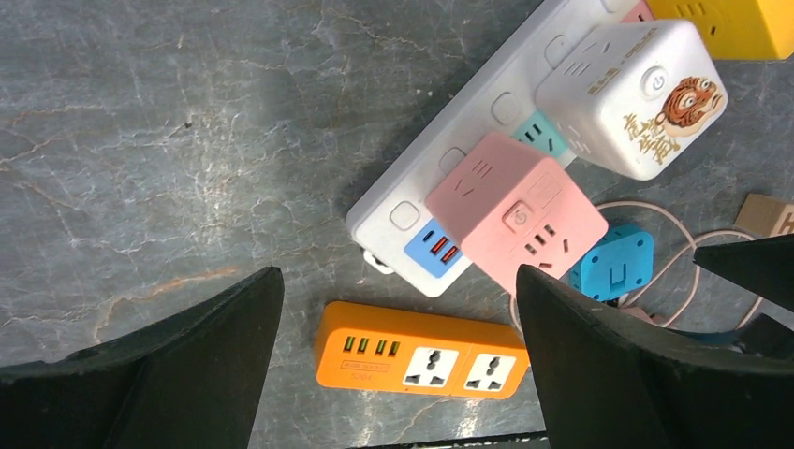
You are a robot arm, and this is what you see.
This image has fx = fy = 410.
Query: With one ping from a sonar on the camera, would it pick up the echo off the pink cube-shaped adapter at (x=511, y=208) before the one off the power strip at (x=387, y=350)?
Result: Yes
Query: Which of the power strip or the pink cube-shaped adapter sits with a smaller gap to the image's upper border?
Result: The pink cube-shaped adapter
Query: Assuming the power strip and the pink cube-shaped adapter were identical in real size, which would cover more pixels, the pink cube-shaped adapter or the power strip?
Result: The pink cube-shaped adapter
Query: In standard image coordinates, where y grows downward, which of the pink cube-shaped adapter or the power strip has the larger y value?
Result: The power strip
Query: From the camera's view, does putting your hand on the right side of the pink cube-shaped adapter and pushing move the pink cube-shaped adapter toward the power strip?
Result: Yes
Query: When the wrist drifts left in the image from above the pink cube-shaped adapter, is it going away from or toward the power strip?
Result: Toward
